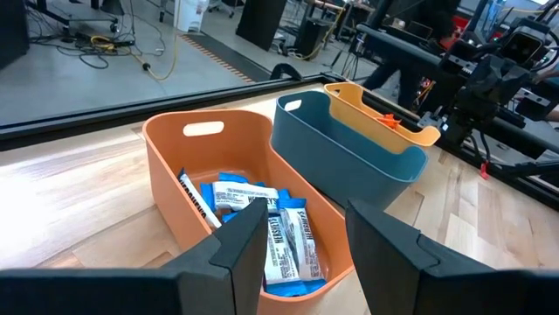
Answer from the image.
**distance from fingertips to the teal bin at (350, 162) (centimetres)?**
Roughly 22.7 centimetres.

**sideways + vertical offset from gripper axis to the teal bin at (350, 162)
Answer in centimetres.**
To center the teal bin at (350, 162) on the tool axis, the gripper moves 6.8 centimetres to the right and 5.8 centimetres down.

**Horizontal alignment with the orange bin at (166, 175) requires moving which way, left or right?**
Looks like left.

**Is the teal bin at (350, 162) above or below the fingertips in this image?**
In the image, the teal bin at (350, 162) is above the fingertips.

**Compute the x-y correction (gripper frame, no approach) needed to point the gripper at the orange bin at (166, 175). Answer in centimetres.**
It's 9.7 centimetres to the left and 2.7 centimetres down in the gripper's frame.

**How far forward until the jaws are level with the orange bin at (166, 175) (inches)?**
3.8 inches.

